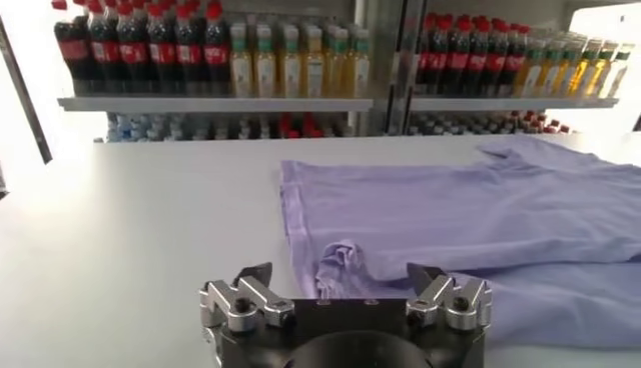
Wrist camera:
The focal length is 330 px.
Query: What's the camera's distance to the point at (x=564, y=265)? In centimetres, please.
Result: 29.6 centimetres
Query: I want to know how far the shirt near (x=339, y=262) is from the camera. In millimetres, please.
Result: 277 millimetres
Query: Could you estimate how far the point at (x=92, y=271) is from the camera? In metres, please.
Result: 0.259 metres
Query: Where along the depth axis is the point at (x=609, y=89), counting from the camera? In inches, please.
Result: 48.3 inches
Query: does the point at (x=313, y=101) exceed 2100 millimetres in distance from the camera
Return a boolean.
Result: False
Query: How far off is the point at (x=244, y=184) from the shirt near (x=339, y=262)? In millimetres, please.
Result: 169 millimetres
